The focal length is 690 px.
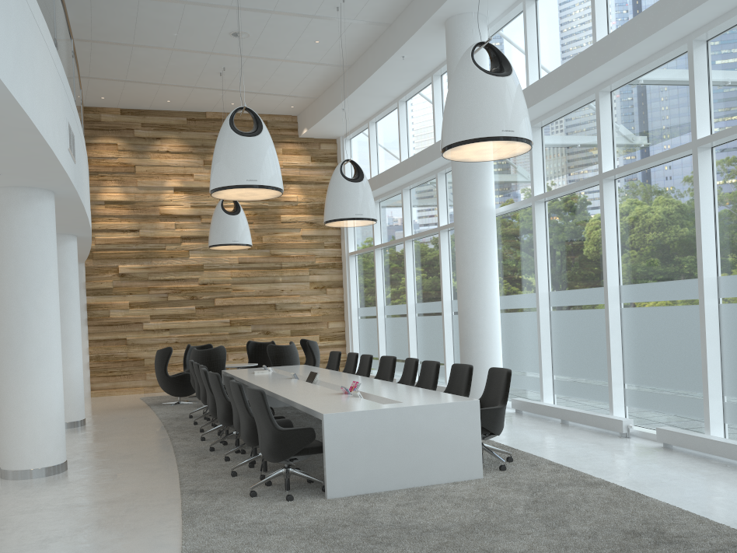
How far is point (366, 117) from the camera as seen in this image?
16.1m

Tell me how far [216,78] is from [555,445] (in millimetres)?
10677

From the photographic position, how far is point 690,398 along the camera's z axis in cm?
745

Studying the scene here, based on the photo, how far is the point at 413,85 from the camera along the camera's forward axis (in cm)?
1407

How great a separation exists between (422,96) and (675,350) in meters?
8.15

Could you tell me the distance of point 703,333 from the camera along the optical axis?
7052 millimetres

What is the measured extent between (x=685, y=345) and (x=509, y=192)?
434 centimetres

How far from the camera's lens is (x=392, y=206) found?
15.5m

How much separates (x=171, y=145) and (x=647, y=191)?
38.9 feet

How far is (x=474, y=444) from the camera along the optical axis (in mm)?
6274

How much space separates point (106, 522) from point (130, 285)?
11.4m

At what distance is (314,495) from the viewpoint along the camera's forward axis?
5908 millimetres

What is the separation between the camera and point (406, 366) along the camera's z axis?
935 cm

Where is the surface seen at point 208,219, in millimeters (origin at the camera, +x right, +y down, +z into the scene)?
(-3868, -1367, 16771)

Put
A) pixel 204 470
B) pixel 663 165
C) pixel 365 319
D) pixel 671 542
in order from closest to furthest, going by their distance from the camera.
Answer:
pixel 671 542 → pixel 204 470 → pixel 663 165 → pixel 365 319

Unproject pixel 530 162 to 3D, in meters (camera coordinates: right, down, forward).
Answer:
(2.37, -1.67, 10.24)

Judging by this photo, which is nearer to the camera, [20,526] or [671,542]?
[671,542]

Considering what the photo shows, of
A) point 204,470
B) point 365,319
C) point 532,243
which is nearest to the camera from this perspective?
point 204,470

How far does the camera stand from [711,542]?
170 inches

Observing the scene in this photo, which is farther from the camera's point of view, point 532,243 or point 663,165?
point 532,243

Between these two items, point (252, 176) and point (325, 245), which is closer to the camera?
point (252, 176)

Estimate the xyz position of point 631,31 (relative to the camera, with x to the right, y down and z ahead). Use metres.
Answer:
(2.80, -2.60, 7.53)

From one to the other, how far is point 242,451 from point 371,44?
336 inches
